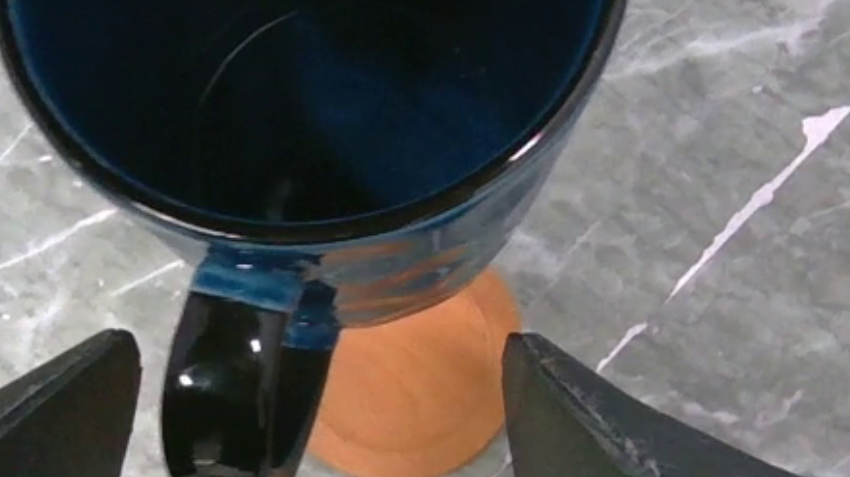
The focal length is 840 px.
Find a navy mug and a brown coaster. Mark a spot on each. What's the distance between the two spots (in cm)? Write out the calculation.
Navy mug: pixel (315, 118), depth ≈ 16.9 cm
Brown coaster: pixel (412, 412), depth ≈ 28.9 cm
Difference in the image plane ≈ 8.7 cm
Depth difference = 28.9 − 16.9 = 12.0 cm
Distance = √(difference in the image plane² + depth difference²) = √(8.7² + 12.0²) = 14.8 cm
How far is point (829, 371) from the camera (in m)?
0.288
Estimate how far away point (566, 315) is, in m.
0.298
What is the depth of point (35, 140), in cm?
32.9
